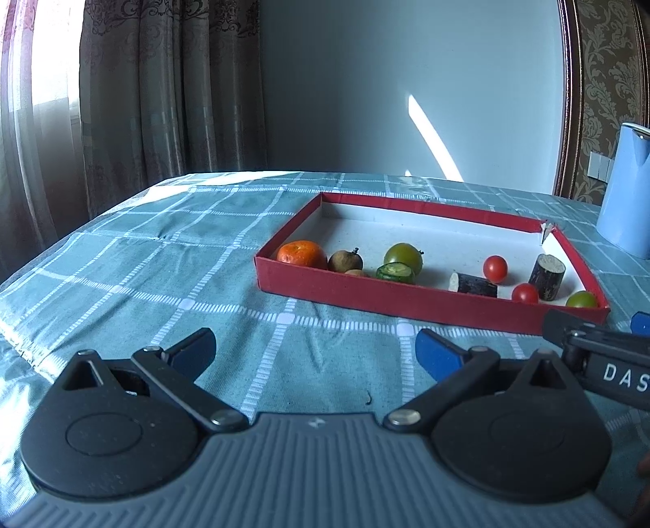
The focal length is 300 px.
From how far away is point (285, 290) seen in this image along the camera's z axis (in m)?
0.246

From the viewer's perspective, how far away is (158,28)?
1.959 feet

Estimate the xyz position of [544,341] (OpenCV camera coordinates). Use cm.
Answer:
(18.2, 6.7, 18.3)

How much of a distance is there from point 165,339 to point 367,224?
267 millimetres

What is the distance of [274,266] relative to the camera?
0.777 feet

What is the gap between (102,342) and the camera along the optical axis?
18.7 centimetres

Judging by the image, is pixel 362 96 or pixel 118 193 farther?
pixel 362 96

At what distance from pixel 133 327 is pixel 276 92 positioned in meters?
1.225

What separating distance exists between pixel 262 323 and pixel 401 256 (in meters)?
0.127

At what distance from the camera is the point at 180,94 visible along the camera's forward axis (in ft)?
2.723

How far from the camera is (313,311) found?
0.234 meters

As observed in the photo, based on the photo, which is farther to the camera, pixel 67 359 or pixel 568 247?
pixel 568 247

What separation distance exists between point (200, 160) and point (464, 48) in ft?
3.359

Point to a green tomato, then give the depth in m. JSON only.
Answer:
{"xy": [403, 257], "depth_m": 0.250}

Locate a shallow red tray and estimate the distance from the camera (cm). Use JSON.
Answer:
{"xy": [406, 303], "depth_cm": 21.3}

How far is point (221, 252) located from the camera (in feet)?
1.040

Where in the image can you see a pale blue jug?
[626, 191]

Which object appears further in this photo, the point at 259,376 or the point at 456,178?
the point at 456,178

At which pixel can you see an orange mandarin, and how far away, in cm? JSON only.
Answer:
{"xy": [302, 254], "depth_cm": 24.7}

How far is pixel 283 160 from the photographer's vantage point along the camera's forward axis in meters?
1.300

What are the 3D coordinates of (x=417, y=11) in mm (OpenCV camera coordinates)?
(373, -905, 791)

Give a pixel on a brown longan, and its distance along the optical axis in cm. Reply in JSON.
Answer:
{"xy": [344, 261], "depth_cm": 25.2}

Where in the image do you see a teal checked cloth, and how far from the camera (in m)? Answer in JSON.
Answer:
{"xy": [134, 260], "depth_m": 0.302}
